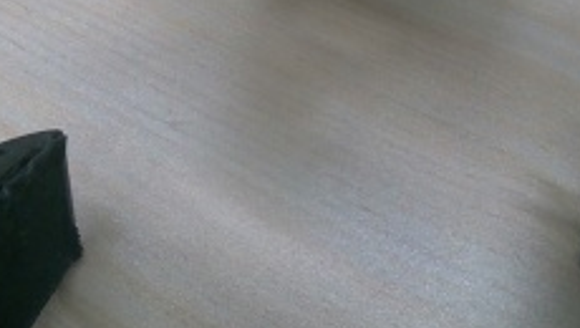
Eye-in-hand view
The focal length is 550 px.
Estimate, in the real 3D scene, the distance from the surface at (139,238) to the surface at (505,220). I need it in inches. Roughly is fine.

About 3 inches, straight-line.

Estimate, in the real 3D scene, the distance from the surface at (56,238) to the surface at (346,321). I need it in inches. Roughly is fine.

About 2 inches, straight-line.

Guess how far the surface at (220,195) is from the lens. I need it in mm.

Depth: 103 millimeters.

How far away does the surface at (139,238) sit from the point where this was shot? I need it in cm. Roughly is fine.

It's about 10 centimeters away.

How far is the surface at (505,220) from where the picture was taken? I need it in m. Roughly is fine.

Looks like 0.10 meters.

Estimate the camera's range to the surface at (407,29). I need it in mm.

118 millimeters, roughly.

